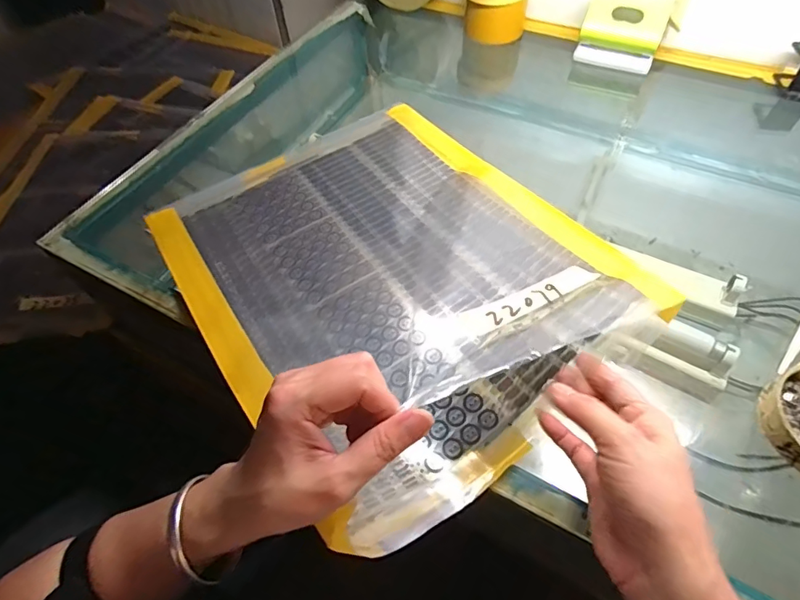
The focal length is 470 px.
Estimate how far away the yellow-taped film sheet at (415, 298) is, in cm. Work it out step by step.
Opposite edges: (316, 526), (684, 298)
True size ≈ 39.5 cm
Apparent size = √((684 - 316)² + (526 - 298)²) = 433 px
Distance from the camera = focal length × true size / apparent size = 470 × 39.5 / 433 = 42.9 cm
